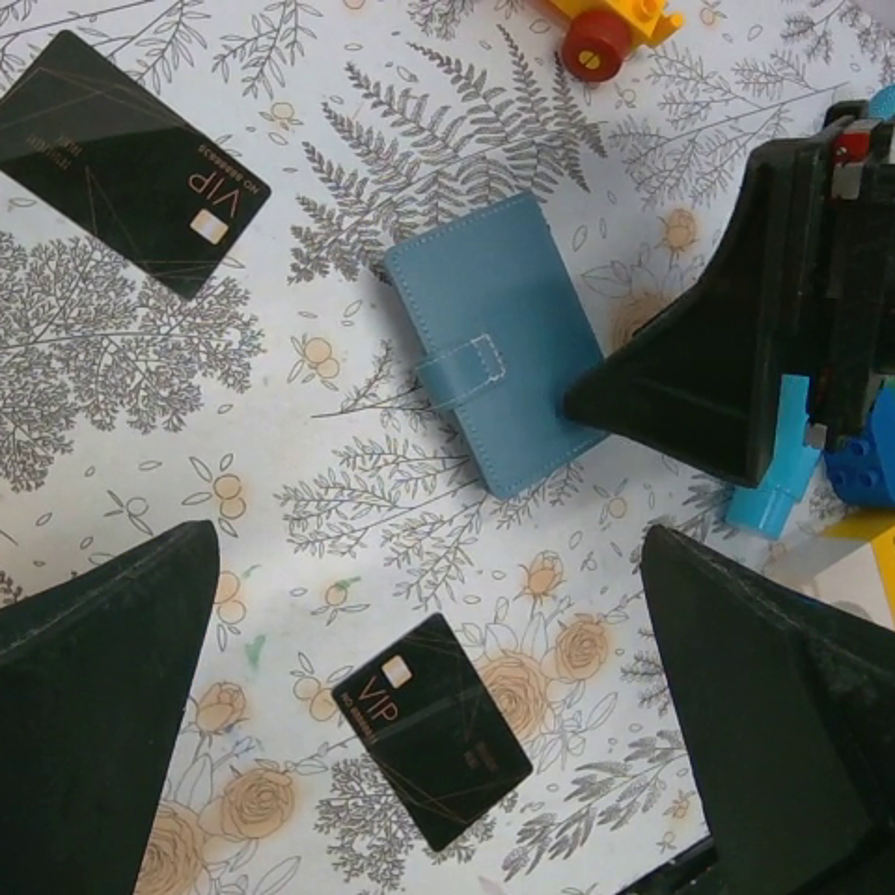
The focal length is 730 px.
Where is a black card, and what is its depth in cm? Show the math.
Position in the image: (81, 135)
Edges: (76, 223), (164, 105)
Apparent span = √((164 - 76)² + (223 - 105)²) = 147 px
Actual span ≈ 5.3 cm
Distance from the camera = focal length · actual span / apparent span = 730 · 5.3 / 147 = 26.3 cm
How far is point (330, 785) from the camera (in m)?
0.281
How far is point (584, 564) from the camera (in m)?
0.322
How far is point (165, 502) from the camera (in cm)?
25.9
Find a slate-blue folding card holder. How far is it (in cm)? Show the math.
Position in the image: (481, 280)
Edges: (450, 224), (555, 470)
Apparent span = √((555 - 450)² + (470 - 224)²) = 267 px
Actual span ≈ 10.2 cm
Distance from the camera = focal length · actual span / apparent span = 730 · 10.2 / 267 = 27.9 cm
